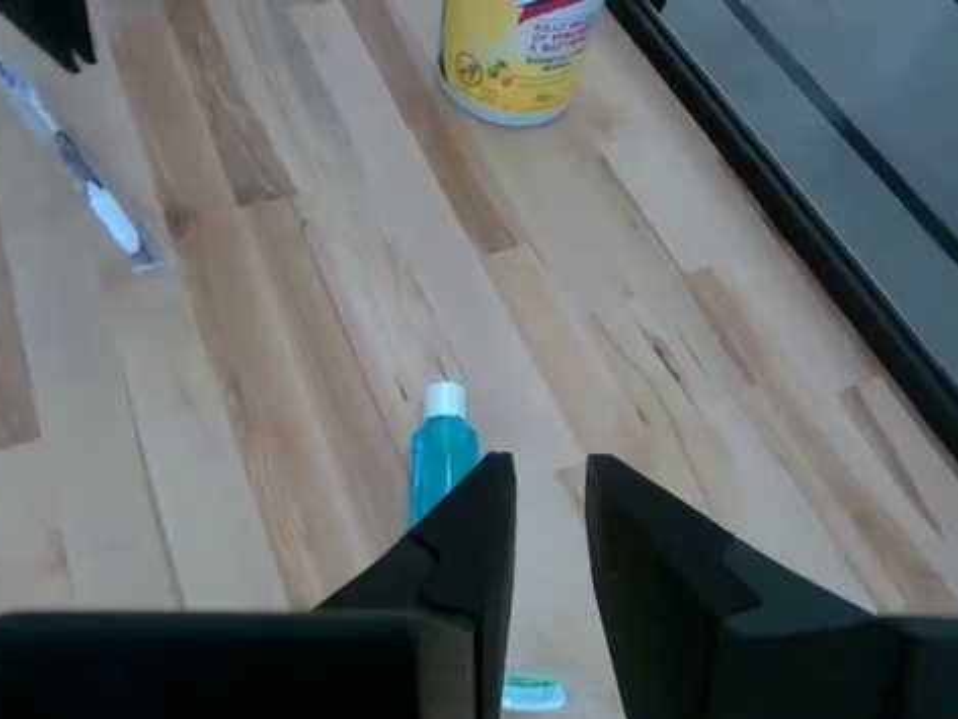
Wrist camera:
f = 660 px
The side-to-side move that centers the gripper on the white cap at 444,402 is 3.5 cm left.
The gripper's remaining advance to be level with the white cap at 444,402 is 23.0 cm.
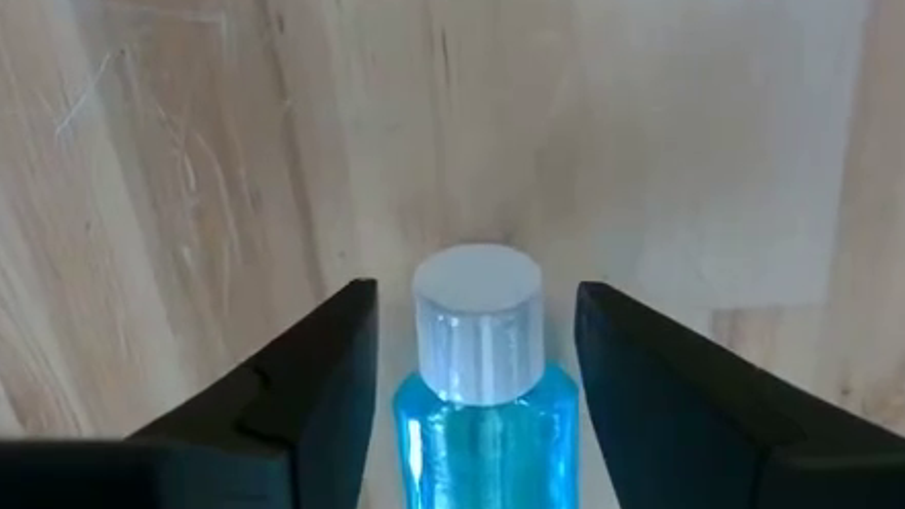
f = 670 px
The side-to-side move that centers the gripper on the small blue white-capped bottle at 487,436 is 0.2 cm right.
